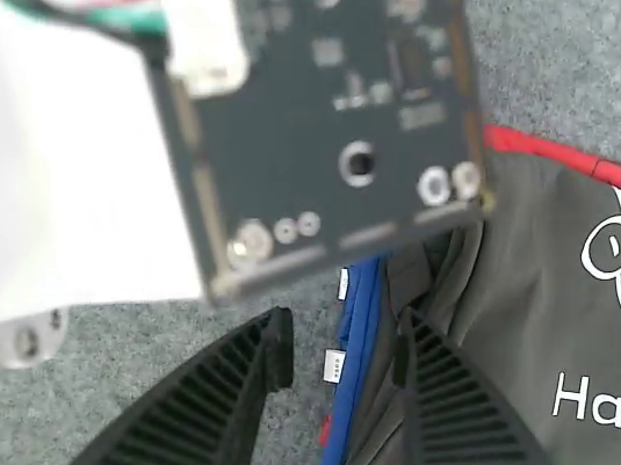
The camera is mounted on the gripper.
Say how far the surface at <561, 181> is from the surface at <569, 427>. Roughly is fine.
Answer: about 11cm
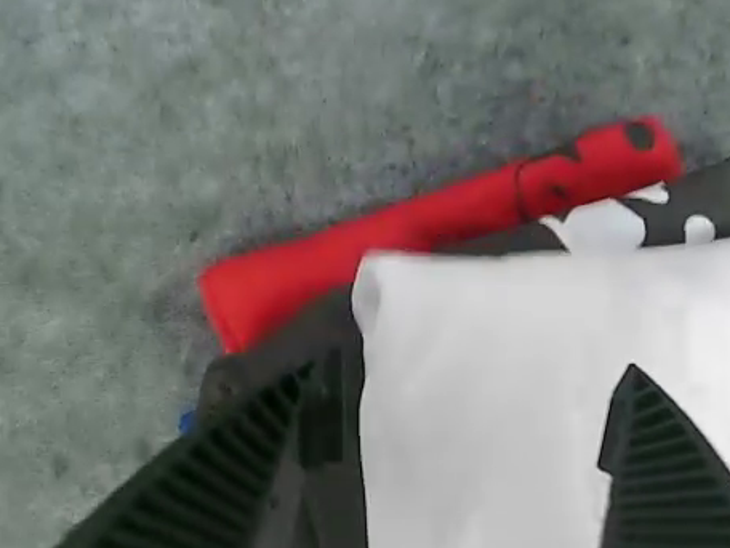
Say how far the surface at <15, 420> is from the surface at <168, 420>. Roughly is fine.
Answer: about 4cm
